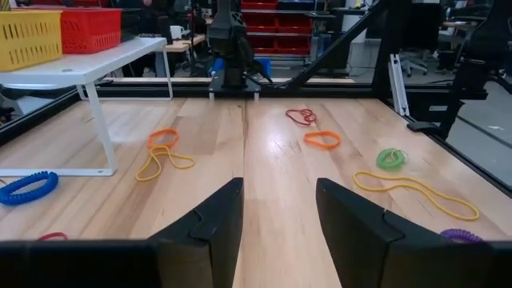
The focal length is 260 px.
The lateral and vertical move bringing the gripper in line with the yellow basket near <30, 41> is 266mm to the left and 68mm up.
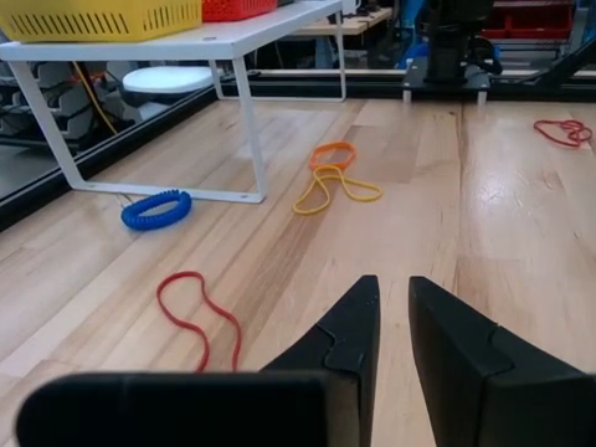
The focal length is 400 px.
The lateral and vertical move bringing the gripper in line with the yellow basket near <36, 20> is 257mm to the left and 100mm up.
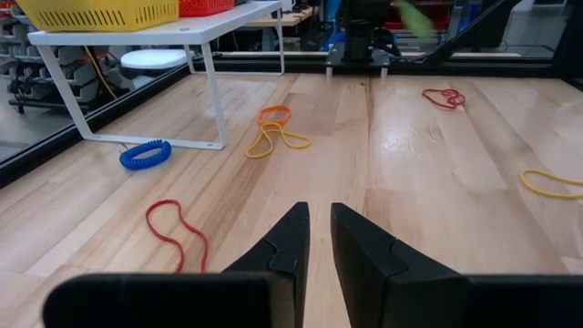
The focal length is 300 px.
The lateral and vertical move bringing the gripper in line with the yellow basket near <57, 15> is 257mm to the left and 100mm up.
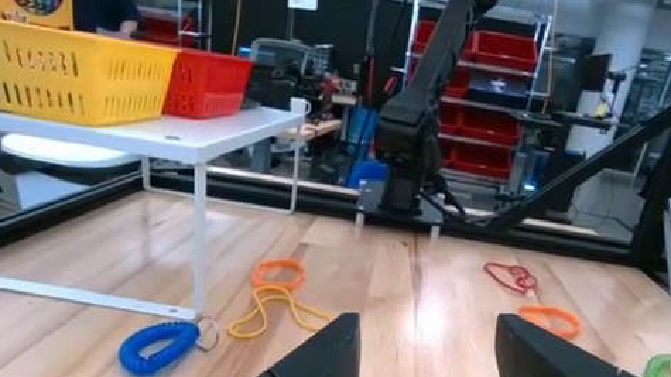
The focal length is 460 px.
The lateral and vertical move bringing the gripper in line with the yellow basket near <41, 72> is 229mm to the left and 68mm up.
